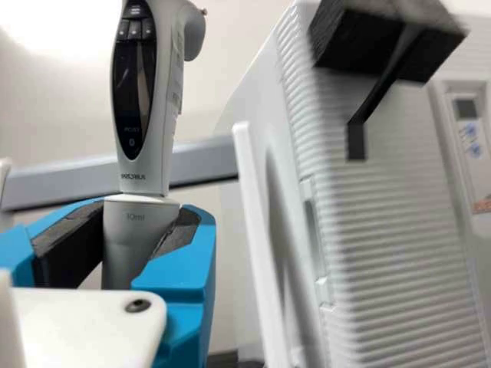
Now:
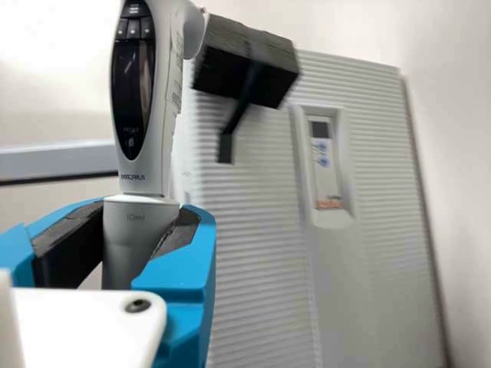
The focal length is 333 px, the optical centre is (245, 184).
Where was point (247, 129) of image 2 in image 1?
[380, 116]
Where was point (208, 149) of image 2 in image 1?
[335, 145]
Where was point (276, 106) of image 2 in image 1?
[424, 83]
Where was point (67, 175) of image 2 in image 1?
hidden
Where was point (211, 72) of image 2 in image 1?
[349, 44]
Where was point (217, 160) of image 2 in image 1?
[347, 158]
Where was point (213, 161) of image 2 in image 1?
[343, 160]
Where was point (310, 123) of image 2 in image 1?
[454, 102]
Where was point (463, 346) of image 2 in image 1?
out of view
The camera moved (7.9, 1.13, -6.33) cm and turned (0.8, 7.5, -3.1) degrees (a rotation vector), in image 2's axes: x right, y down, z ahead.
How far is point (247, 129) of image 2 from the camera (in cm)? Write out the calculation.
In image 1: (380, 116)
Lens distortion: small
Without the rotation = (380, 116) rotated by (-0.8, -7.5, 3.1) degrees = (334, 130)
Shift in x = 334 - 247 = 87 px
Pixels from centre = 334 - 245 = 89 px
Depth = (focal length * move right - pixels from centre * move ahead) / shift = (333 * 7.9 - 89 * (-6.33)) / 87 = (2630.7 - (-563.37)) / 87 = 3194.07 / 87 = 36.7 cm
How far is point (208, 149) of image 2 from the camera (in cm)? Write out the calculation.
In image 1: (335, 145)
Lens distortion: small
Without the rotation = (335, 145) rotated by (-0.8, -7.5, 3.1) degrees = (291, 154)
Shift in x = 291 - 208 = 83 px
Pixels from centre = 291 - 245 = 46 px
Depth = (focal length * move right - pixels from centre * move ahead) / shift = (333 * 7.9 - 46 * (-6.33)) / 83 = (2630.7 - (-291.18)) / 83 = 2921.88 / 83 = 35.2 cm
